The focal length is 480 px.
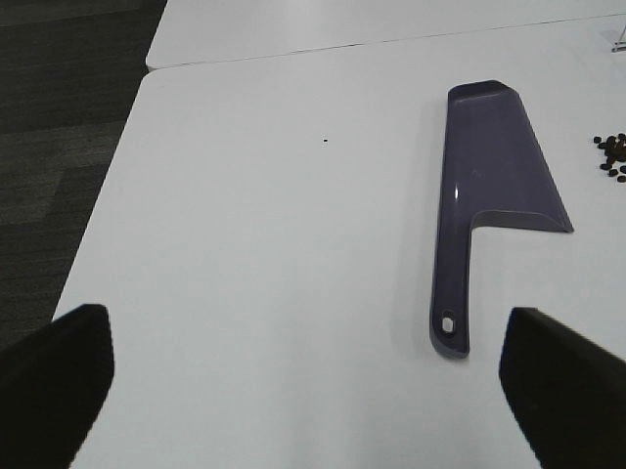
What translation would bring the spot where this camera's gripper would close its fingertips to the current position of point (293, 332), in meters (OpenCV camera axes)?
(-0.014, 0.067, 0.277)

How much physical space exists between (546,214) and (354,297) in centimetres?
19.6

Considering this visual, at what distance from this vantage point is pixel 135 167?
55.6 centimetres

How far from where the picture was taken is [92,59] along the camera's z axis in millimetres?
2229

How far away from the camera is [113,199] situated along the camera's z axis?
0.525m

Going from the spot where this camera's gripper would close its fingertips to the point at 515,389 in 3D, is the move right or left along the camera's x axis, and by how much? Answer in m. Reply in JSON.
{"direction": "right", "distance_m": 0.049}

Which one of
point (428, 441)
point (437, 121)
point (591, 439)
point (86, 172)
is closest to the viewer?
point (591, 439)

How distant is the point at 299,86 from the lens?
0.625 m

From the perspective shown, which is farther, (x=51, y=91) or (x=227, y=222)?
(x=51, y=91)

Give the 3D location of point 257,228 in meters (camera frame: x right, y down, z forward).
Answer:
(-0.053, 0.015, 0.475)

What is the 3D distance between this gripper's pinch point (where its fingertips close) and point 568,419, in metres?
0.057

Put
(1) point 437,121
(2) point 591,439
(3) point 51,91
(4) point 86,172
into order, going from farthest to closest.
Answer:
(3) point 51,91, (4) point 86,172, (1) point 437,121, (2) point 591,439

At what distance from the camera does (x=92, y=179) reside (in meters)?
1.692

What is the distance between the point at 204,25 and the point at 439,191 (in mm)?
487

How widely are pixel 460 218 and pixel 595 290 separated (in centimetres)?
12.2

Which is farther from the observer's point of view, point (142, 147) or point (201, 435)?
point (142, 147)

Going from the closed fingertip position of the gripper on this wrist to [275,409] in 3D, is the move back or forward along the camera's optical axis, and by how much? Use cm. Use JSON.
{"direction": "forward", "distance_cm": 23.7}

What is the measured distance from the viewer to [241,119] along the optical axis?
593 millimetres

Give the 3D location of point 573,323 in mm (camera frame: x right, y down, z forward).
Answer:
(203, 86, 377)

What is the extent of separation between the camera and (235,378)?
37.7 cm

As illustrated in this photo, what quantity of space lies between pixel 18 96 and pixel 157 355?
2135mm

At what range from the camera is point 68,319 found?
10.4 cm

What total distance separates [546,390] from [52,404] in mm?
100

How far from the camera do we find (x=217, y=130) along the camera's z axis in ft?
1.914

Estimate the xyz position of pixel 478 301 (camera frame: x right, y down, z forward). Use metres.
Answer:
(0.138, 0.072, 0.398)

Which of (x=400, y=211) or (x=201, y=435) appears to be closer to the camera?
(x=201, y=435)

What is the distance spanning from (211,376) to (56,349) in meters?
0.305
